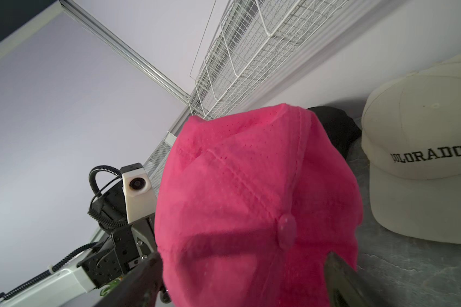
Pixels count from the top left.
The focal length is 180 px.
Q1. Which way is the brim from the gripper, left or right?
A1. right

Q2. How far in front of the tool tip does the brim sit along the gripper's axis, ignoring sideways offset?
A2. 117 mm

